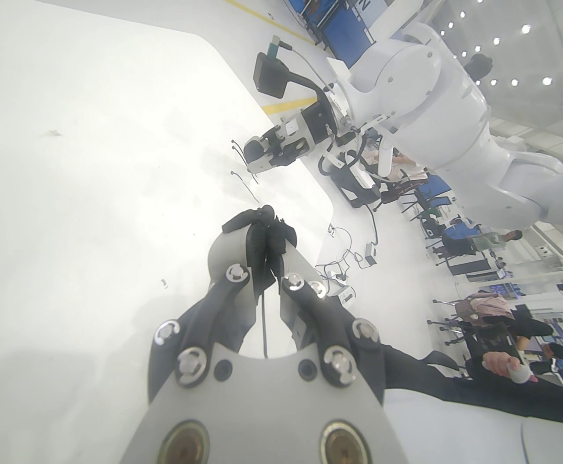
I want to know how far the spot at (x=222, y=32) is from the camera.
2081 millimetres

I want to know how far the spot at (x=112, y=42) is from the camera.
321 millimetres

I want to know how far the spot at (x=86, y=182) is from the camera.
229 millimetres

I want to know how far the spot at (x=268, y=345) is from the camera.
303 millimetres

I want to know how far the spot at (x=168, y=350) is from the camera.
67 millimetres

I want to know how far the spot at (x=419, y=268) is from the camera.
3450 millimetres

